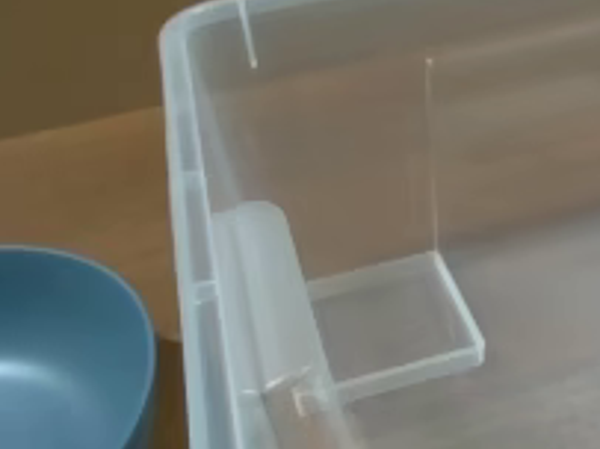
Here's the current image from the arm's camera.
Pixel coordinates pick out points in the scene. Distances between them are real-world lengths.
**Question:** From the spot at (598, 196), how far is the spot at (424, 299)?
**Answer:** 97mm

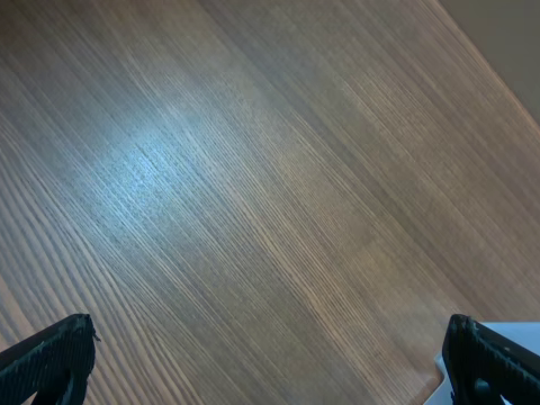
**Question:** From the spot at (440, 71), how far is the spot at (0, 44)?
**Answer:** 472mm

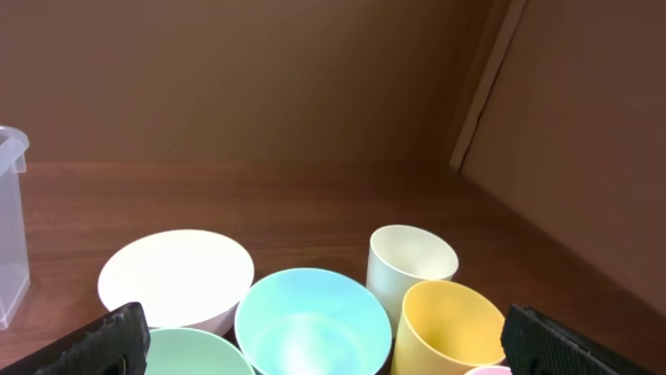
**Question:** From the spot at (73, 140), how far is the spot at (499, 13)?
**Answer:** 725mm

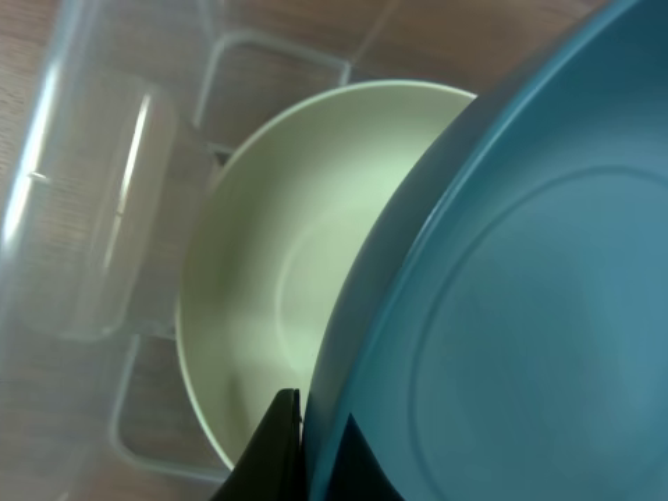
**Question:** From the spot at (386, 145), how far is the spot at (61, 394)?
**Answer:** 211mm

